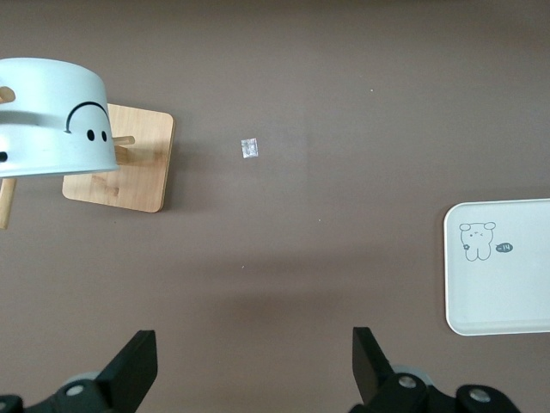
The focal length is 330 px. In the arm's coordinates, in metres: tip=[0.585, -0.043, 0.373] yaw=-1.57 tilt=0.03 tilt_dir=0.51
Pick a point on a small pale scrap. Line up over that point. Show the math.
Small pale scrap: pixel (249, 145)
Spot straight below the gripper: (275, 233)
Error right in the image ~ -0.038 m
Error up in the image ~ 0.142 m
Image right, in the arm's axes = (cos(yaw), sin(yaw)) = (cos(-1.57), sin(-1.57)) = (0.001, -1.000)
Image up, in the arm's axes = (-sin(yaw), cos(yaw)) = (1.000, 0.001)
Move = error right * image right + error up * image up = -0.038 * (0.001, -1.000) + 0.142 * (1.000, 0.001) = (0.142, 0.038) m
New position = tip + move = (0.585, -0.043) + (0.142, 0.038) = (0.727, -0.005) m
Distance to move = sqrt(0.142**2 + 0.038**2) = 0.147 m
Lined up before the move (within 0.02 m)? 0.147 >= 0.02, so no
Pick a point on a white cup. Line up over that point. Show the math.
White cup: pixel (54, 126)
Spot straight below the gripper: (275, 233)
Error right in the image ~ -0.162 m
Error up in the image ~ 0.124 m
Image right, in the arm's axes = (cos(yaw), sin(yaw)) = (cos(-1.57), sin(-1.57)) = (0.001, -1.000)
Image up, in the arm's axes = (-sin(yaw), cos(yaw)) = (1.000, 0.001)
Move = error right * image right + error up * image up = -0.162 * (0.001, -1.000) + 0.124 * (1.000, 0.001) = (0.124, 0.162) m
New position = tip + move = (0.585, -0.043) + (0.124, 0.162) = (0.709, 0.119) m
Distance to move = sqrt(0.124**2 + 0.162**2) = 0.204 m
Lined up before the move (within 0.02 m)? 0.204 >= 0.02, so no
